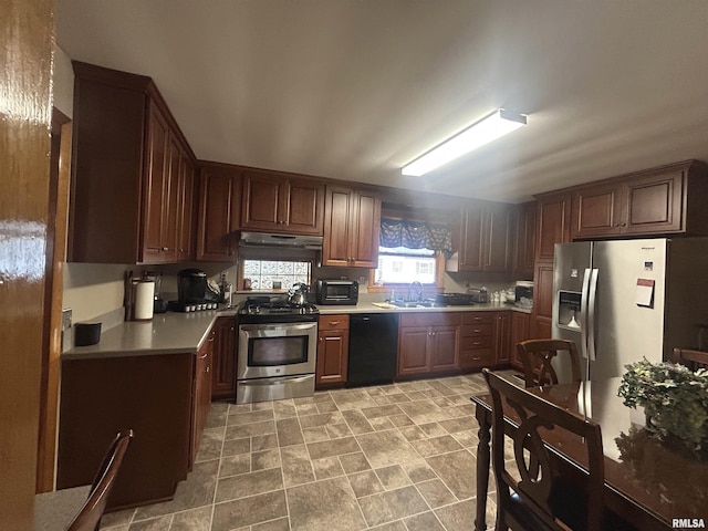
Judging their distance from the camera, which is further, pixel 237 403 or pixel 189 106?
pixel 237 403

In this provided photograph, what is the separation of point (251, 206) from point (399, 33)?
2.35m

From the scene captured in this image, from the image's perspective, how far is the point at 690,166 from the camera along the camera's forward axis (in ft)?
7.98

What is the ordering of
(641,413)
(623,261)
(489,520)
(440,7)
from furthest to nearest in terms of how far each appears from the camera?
(623,261) → (489,520) → (641,413) → (440,7)

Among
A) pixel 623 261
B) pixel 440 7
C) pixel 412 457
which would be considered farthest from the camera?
pixel 623 261

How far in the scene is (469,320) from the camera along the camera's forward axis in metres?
3.83

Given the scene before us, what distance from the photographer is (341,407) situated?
2885mm

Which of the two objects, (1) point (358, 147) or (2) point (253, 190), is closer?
(1) point (358, 147)

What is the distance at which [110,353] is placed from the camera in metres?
1.61

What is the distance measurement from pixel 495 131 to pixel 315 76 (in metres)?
1.18

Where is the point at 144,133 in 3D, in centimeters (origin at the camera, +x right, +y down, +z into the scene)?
(-113, -71, 167)

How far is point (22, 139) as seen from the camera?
413mm

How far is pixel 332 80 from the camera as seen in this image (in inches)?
61.9

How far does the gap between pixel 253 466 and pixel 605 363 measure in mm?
2929

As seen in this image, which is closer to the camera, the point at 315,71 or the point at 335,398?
the point at 315,71

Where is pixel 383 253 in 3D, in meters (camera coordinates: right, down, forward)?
(0.39, -0.15, 4.10)

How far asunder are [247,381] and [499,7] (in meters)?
3.10

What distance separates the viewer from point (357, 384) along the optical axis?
3.37 m

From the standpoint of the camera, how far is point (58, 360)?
1.53 metres

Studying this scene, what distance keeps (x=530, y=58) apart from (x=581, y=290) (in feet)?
7.82

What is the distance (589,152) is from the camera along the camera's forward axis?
7.75 ft

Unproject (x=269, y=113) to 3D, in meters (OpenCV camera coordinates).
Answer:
(-0.54, -0.97, 1.96)

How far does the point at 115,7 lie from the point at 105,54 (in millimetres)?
384
